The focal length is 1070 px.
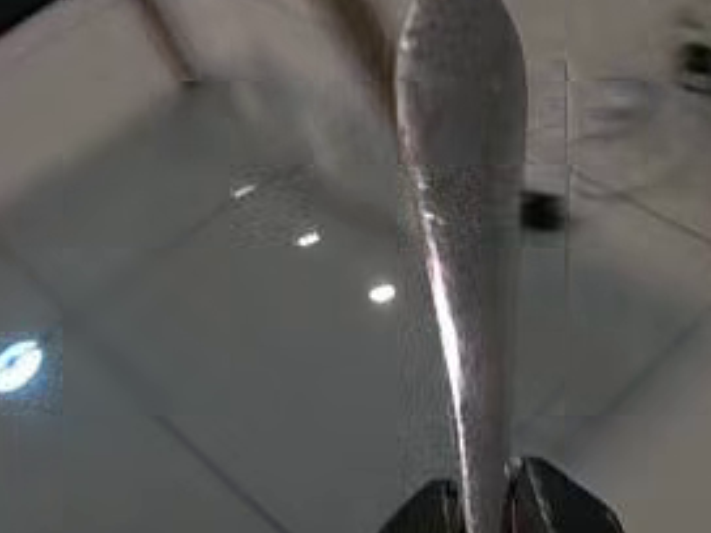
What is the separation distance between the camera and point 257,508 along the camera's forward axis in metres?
0.924

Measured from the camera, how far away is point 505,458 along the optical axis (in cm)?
9.2

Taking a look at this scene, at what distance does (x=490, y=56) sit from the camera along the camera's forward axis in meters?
0.108

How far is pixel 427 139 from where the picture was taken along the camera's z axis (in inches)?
4.34

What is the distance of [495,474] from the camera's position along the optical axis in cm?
9.2

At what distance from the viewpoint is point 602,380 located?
3.078 ft

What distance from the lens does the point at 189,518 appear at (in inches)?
36.57

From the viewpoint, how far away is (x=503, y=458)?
93 mm

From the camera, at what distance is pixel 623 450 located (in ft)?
2.898
